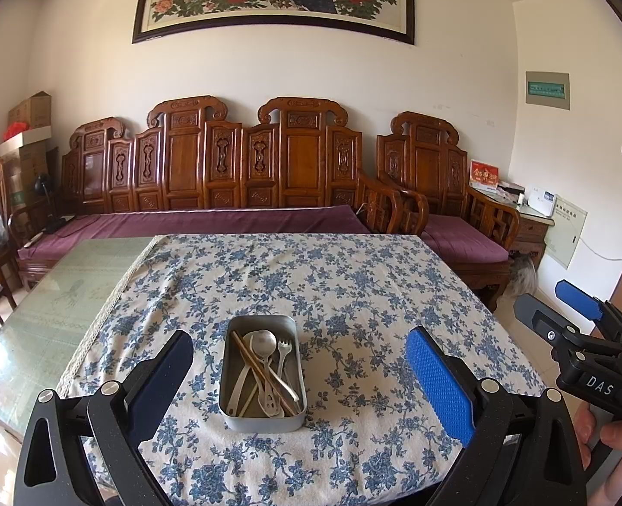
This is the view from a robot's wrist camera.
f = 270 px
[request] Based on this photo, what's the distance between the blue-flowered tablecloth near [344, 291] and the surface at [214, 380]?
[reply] Approximately 37.4 centimetres.
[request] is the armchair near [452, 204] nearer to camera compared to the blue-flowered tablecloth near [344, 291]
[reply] Nope.
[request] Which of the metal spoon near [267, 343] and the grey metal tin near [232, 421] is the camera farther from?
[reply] The metal spoon.
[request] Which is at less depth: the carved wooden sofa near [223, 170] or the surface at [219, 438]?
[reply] The surface at [219, 438].
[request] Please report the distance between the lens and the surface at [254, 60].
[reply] Approximately 123.9 centimetres.
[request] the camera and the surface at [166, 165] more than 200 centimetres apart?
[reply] Nope.
